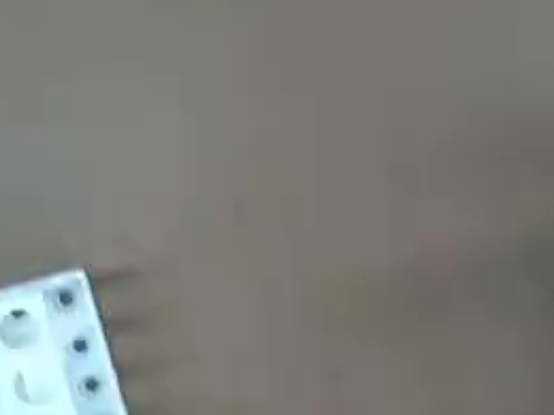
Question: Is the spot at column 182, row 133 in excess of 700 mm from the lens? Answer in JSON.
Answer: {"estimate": false}

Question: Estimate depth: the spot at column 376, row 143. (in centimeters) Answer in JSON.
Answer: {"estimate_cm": 54.2}

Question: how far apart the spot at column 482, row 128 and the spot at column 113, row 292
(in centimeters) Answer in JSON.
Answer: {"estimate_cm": 26.6}

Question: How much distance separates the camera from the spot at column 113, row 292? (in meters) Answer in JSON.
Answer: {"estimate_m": 0.554}

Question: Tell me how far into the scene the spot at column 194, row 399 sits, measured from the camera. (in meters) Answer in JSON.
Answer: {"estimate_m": 0.556}

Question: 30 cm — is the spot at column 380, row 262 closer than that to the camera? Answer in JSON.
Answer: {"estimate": false}

